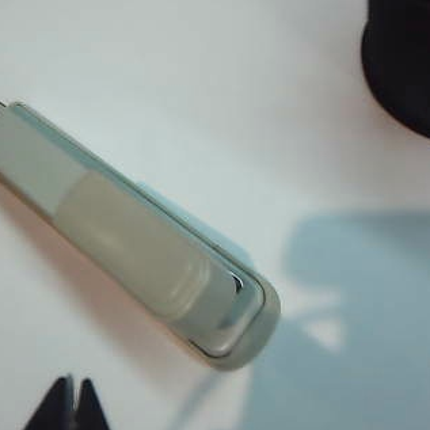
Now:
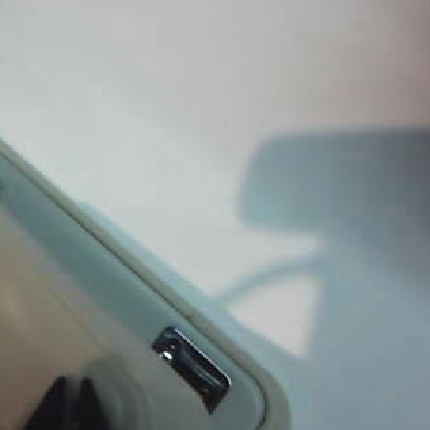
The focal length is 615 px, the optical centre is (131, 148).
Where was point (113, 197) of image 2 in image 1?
[160, 177]
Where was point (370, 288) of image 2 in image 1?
[326, 224]
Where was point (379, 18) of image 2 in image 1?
[328, 63]
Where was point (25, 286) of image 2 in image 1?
[131, 207]
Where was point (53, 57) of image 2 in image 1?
[115, 88]
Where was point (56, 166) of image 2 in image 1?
[120, 159]
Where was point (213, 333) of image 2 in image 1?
[230, 256]
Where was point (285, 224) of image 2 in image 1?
[273, 189]
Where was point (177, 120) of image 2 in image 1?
[202, 127]
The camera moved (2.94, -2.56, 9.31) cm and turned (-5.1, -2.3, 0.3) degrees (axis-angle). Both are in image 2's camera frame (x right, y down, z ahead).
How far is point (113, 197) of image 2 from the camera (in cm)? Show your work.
Same point in image 1: (160, 177)
Lens distortion: small
Without the rotation = (160, 177) rotated by (5.1, 2.3, -0.3) degrees = (185, 122)
Shift in y = 122 − 197 = -75 px
Pixels from centre = 122 − 148 = -26 px
Depth = (focal length × move down − pixels from centre × move ahead) / shift = (615 × (-2.56) − (-26) × 9.31) / (-75) = (-1574.4 − (-242.06)) / (-75) = -1332.34 / (-75) = 17.8 cm
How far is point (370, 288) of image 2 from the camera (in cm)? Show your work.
Same point in image 1: (326, 224)
Lens distortion: small
Without the rotation = (326, 224) rotated by (5.1, 2.3, -0.3) degrees = (352, 168)
Shift in y = 168 − 288 = -120 px
Pixels from centre = 168 − 148 = 20 px
Depth = (focal length × move down − pixels from centre × move ahead) / shift = (615 × (-2.56) − 20 × 9.31) / (-120) = (-1574.4 − 186.2) / (-120) = -1760.6 / (-120) = 14.7 cm
